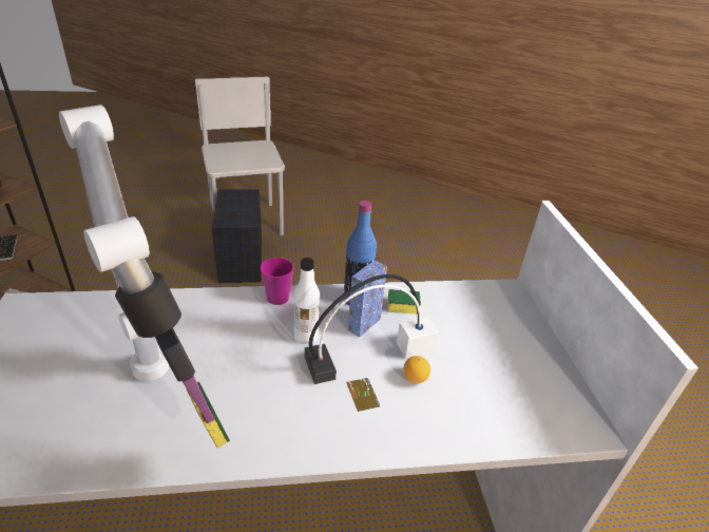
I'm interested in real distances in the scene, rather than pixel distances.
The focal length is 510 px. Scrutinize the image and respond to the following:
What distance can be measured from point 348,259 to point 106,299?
25.78 inches

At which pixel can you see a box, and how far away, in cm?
[367,301], 124.1 cm

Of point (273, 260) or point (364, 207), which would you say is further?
point (273, 260)

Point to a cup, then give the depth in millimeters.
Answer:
(276, 284), 1317 millimeters

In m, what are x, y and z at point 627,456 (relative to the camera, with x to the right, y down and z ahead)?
(0.573, 0.401, 1.081)

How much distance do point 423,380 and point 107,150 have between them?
78.9 cm

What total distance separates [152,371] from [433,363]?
0.647 metres

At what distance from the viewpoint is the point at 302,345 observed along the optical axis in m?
1.255

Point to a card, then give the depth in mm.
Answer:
[363,394], 1144 mm

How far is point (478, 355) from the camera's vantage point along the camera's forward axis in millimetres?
1270

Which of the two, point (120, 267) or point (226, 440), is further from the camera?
point (226, 440)

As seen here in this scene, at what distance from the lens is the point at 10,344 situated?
1.192 meters

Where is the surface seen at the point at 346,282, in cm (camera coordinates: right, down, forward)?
(-2.1, 4.4, 135.6)

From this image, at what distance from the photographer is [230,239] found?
2596mm

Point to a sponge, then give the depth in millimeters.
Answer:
(401,302), 1356 millimeters

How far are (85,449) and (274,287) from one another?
21.75 inches

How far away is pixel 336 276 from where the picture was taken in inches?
113.26

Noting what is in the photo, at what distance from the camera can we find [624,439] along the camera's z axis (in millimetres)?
1090

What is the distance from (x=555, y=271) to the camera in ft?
4.407

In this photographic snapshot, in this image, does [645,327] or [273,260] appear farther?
[273,260]

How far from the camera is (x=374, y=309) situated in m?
1.292
